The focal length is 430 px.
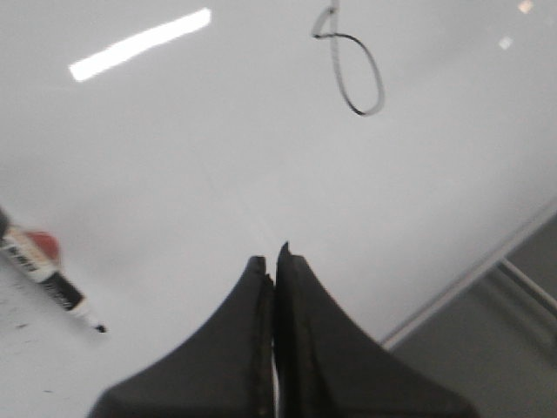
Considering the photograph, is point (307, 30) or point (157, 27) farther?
point (307, 30)

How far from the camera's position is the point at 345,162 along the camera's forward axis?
400 millimetres

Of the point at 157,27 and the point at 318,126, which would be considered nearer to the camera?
the point at 157,27

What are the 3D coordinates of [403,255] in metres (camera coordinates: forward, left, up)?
(0.459, -0.133, -0.071)

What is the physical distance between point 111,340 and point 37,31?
0.743ft

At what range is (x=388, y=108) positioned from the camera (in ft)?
1.34

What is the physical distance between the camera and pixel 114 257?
32.3 centimetres

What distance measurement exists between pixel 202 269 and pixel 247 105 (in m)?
0.14

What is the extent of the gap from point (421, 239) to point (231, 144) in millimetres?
246

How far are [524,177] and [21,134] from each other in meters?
0.53

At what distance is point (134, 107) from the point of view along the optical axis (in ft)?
1.01

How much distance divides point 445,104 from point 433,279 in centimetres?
19.5

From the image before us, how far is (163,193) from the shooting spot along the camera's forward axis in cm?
32.8

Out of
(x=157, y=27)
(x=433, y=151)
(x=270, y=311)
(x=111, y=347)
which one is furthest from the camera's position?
(x=433, y=151)

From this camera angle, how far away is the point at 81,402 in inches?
13.06

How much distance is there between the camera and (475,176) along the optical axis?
0.48 m

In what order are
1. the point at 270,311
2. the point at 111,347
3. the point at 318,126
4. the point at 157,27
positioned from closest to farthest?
the point at 270,311, the point at 157,27, the point at 111,347, the point at 318,126

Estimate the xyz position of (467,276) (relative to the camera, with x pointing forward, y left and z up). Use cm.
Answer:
(50.6, -22.2, -10.2)

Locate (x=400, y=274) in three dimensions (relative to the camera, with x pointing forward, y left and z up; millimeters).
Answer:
(463, -131, -92)

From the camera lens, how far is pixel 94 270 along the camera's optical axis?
319 millimetres

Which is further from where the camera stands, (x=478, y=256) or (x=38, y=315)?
(x=478, y=256)

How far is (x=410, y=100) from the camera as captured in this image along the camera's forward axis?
418 mm

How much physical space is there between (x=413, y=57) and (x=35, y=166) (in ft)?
1.10
